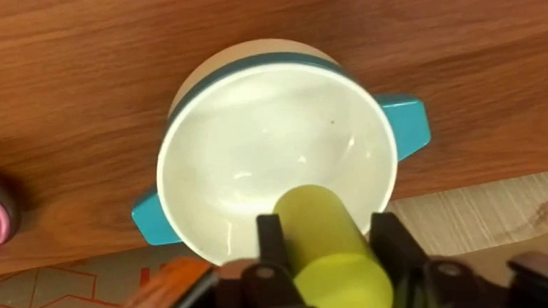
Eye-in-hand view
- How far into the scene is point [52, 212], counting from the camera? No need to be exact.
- 13 inches.
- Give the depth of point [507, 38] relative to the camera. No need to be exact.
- 12 inches.
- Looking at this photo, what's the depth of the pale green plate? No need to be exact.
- There isn't a pale green plate in this view.
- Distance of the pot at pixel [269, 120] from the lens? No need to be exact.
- 12 inches.
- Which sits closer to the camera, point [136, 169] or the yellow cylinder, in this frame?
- The yellow cylinder.
